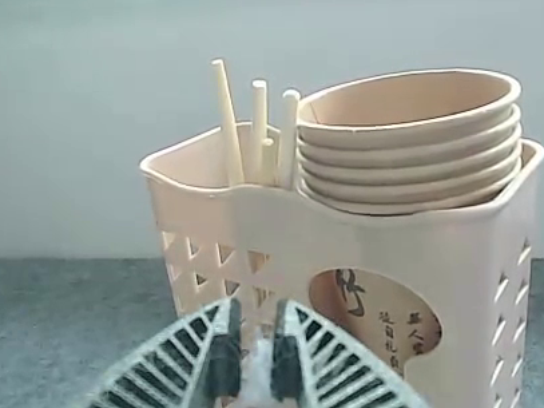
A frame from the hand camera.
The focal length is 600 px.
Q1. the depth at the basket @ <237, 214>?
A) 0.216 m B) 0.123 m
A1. A

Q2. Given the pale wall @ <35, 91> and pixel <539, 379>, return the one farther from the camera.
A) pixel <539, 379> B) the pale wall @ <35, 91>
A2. B

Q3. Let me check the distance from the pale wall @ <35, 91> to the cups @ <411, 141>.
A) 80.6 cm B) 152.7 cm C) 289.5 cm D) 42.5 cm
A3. D

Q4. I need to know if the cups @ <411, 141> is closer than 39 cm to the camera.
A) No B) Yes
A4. B

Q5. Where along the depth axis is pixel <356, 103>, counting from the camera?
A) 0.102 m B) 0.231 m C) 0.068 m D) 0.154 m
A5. B

